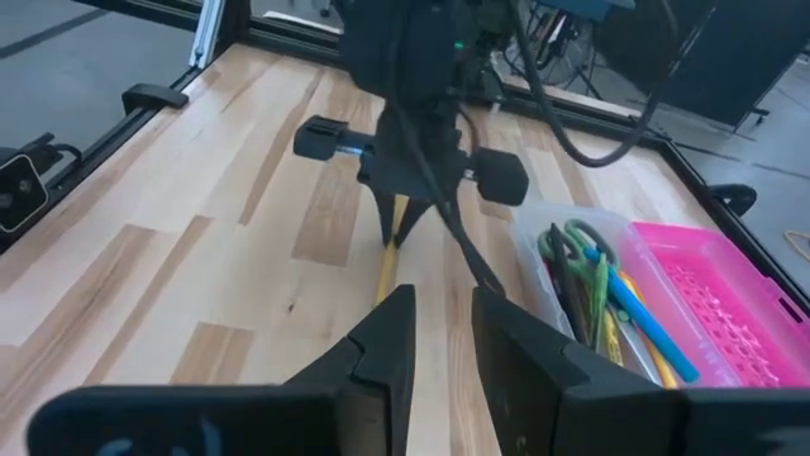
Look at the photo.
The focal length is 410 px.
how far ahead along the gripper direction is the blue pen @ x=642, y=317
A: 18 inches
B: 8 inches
B: 8 inches

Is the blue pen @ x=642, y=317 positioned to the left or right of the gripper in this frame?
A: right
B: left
A: right

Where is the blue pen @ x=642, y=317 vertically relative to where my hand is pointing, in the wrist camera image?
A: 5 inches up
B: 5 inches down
B: 5 inches down

